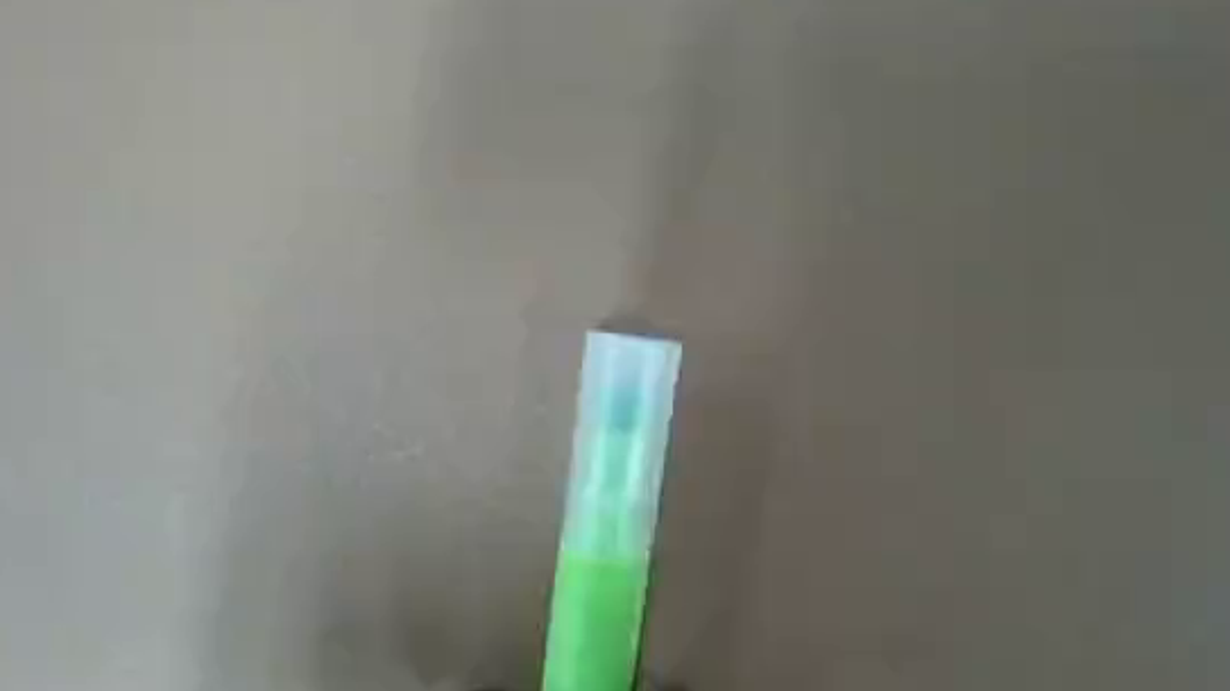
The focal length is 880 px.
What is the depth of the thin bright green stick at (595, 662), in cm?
14.7
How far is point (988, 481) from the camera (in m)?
0.143
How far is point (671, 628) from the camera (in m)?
0.148
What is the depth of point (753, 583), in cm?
14.7
